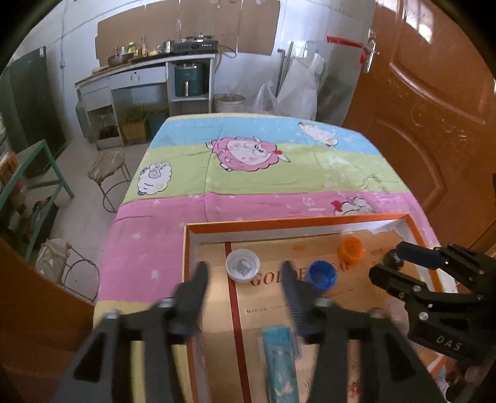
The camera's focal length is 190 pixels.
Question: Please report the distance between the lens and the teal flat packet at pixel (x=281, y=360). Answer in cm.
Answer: 11.3 centimeters

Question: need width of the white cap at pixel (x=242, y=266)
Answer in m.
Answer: 0.031 meters

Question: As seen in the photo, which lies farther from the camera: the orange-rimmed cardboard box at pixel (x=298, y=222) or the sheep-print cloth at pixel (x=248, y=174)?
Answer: The sheep-print cloth

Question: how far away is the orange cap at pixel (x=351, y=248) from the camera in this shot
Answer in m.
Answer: 0.191 meters

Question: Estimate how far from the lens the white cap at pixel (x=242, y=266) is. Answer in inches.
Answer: 6.6 inches

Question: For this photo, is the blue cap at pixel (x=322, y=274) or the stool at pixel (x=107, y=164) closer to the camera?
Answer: The blue cap

